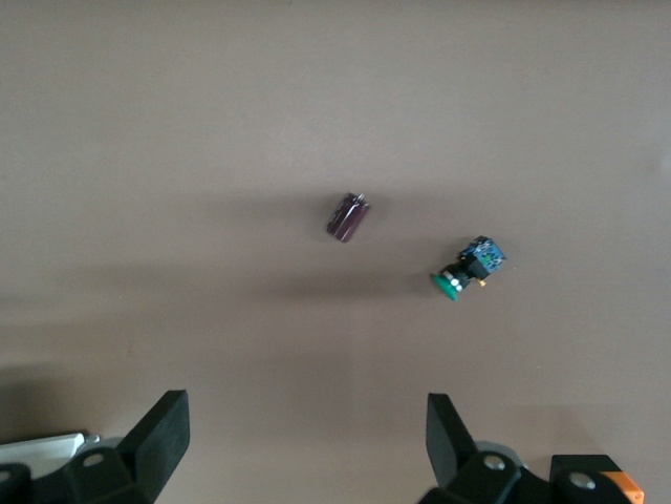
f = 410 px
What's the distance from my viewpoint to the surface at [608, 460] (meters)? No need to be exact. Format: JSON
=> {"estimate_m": 0.53}
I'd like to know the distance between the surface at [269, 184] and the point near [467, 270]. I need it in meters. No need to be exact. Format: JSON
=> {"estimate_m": 0.25}
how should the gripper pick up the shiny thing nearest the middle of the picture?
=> line the fingers up with its long sides and squeeze gently so it doesn't roll or slip.
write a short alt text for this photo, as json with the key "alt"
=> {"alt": "a dark maroon cylinder and a small blue, black and green item on a plain surface, with black gripper fingers below"}
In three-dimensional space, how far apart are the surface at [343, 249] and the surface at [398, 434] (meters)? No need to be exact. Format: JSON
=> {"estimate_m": 0.26}
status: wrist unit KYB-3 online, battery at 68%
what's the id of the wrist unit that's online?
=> the wrist unit that's online is KYB-3.
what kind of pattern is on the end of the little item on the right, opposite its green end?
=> mottled blue and black
